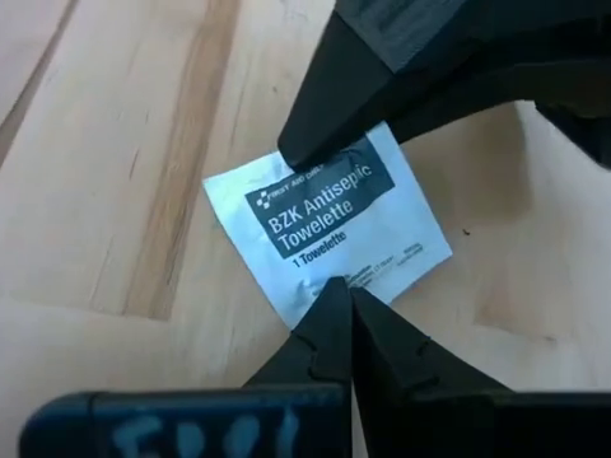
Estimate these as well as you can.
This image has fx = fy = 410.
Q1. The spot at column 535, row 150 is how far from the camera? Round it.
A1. About 14 centimetres

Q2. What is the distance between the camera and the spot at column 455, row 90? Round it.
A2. About 10 centimetres

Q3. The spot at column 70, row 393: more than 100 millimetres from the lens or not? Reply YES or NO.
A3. NO

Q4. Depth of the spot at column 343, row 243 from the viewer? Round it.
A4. About 10 centimetres

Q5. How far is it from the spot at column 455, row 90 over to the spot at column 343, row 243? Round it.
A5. About 4 centimetres

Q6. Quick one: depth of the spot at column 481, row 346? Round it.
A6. About 10 centimetres

